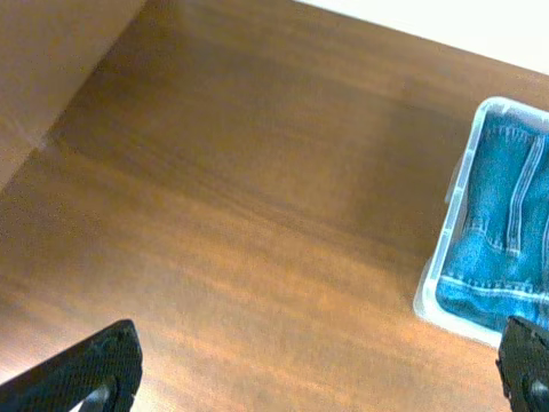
Operator: Along the approach vector, what's the offset from the TCP to the jeans at pixel (540, 263) in cm? No need to be exact. Tell me briefly.
Robot: The jeans at pixel (540, 263): 25 cm.
Operator: What lateral offset separates the jeans at pixel (540, 263) from the gripper's fingertips in cm? No need to be exact. Tell me briefly.
Robot: 22 cm right, approximately.
